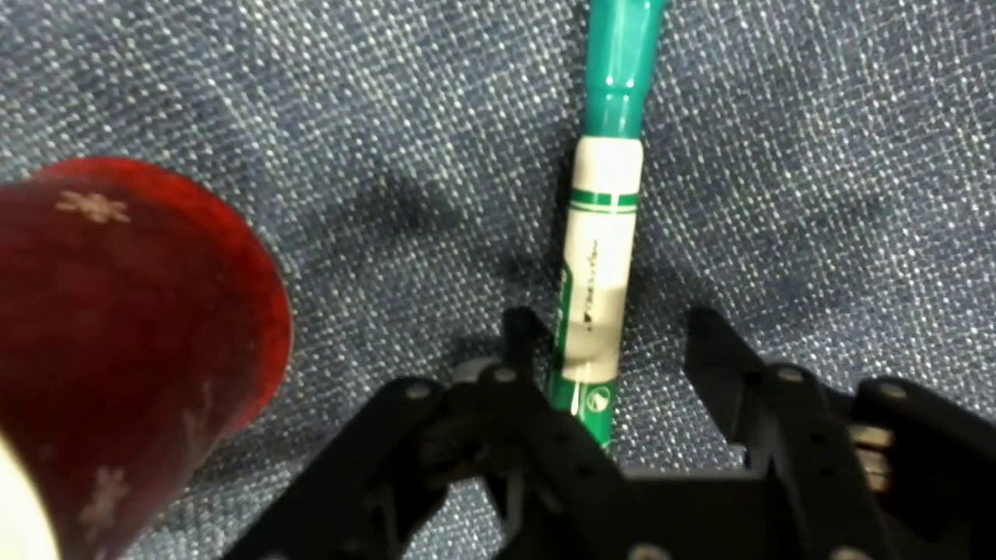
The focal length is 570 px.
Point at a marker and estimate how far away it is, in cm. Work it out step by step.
Location: (604, 256)
Edges: (567, 215), (635, 224)
Size in pixels = sqrt((635 - 567)**2 + (224 - 215)**2) = 69 px
Actual size ~ 1.7 cm
Distance = focal length * actual size / size in pixels = 570 * 1.7 / 69 = 14.0 cm
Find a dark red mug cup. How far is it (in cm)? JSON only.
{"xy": [132, 312], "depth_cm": 10.4}
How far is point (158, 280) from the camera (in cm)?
11.4
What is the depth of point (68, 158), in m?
0.151
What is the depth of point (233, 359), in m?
0.129
